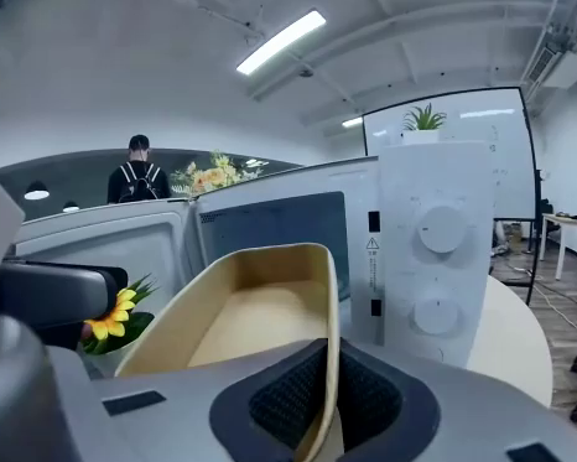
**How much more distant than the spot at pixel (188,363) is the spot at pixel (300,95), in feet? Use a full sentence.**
Along the optical axis, the spot at pixel (300,95) is offset behind the spot at pixel (188,363) by 11.2ft.

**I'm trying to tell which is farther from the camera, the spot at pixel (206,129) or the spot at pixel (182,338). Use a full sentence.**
Of the two, the spot at pixel (206,129) and the spot at pixel (182,338), the farther is the spot at pixel (206,129).

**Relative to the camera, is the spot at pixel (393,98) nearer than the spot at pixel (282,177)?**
no

